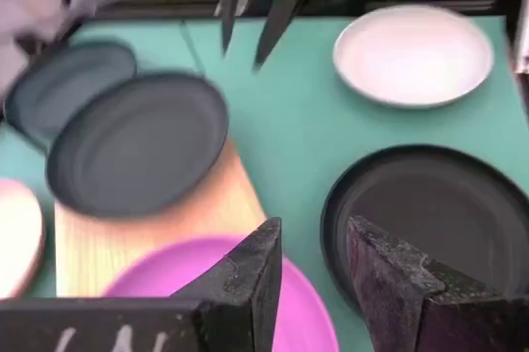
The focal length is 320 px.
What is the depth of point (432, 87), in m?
0.397
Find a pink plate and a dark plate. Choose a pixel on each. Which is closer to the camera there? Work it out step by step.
Pink plate: pixel (168, 269), depth ≈ 26.0 cm
Dark plate: pixel (135, 151), depth ≈ 34.1 cm
Compare the depths: 26.0 < 34.1
Closer: pink plate
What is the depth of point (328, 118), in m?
0.394
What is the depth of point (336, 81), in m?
0.426
